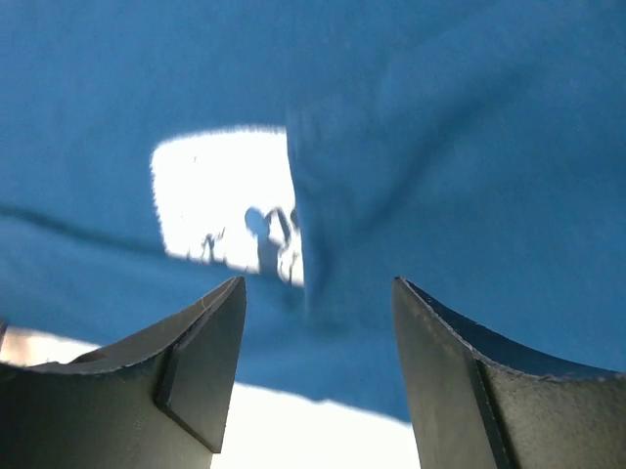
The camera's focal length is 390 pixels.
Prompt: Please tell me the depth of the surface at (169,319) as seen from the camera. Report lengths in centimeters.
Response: Roughly 10.0 centimeters from the viewpoint.

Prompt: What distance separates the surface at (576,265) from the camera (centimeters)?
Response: I'd say 19.5 centimeters.

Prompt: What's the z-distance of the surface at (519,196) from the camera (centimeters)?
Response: The camera is 19.7 centimeters from the surface at (519,196).

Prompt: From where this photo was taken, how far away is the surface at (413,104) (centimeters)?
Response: It's about 20.3 centimeters away.

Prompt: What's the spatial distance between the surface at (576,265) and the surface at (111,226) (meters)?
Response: Somewhere around 0.326 meters.

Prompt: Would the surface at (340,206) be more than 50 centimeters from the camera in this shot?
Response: no

